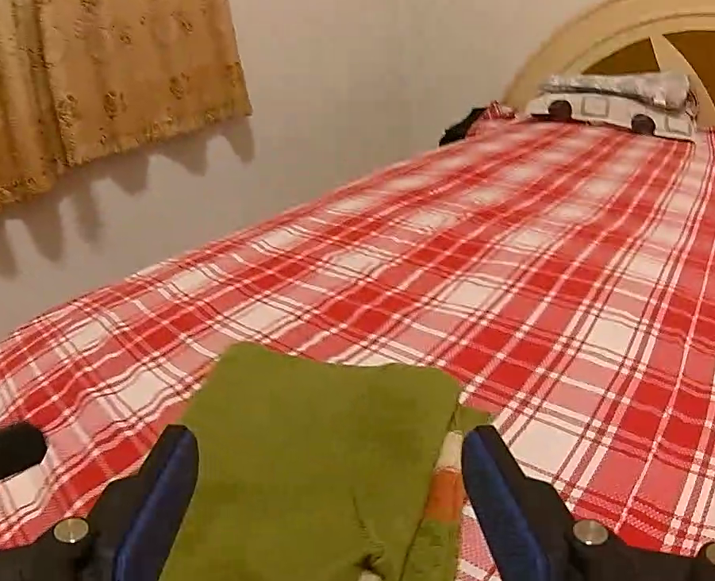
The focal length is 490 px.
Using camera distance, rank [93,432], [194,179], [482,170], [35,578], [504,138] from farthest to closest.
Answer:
1. [194,179]
2. [504,138]
3. [482,170]
4. [93,432]
5. [35,578]

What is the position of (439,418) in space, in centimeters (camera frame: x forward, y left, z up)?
(28.9, -5.1, -7.8)

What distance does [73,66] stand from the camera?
1022 millimetres

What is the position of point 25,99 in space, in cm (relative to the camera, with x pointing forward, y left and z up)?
(94.2, 82.1, 48.8)

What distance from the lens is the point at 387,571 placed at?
19.6 cm

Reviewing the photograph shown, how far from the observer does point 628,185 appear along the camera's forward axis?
80.0 cm

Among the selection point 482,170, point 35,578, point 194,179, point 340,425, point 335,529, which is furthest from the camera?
point 194,179

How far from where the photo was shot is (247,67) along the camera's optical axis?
150.8 cm

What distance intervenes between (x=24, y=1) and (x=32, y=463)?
1.299 m

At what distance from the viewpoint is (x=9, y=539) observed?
275 millimetres

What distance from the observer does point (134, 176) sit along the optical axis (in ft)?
4.390

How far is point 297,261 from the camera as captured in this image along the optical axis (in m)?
0.648

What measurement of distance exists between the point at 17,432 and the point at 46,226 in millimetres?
1302

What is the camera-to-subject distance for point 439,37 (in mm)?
1915

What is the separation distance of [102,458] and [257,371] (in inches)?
6.12

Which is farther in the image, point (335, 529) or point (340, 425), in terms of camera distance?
point (340, 425)

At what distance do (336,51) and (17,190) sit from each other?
1.280 meters

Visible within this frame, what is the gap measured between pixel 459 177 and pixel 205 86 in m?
0.899

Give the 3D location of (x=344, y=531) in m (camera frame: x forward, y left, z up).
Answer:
(0.220, 0.005, -0.119)

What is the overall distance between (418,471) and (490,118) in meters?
1.744

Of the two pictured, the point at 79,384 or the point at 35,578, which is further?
the point at 79,384

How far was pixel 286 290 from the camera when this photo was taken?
0.577m

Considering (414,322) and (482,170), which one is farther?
(482,170)
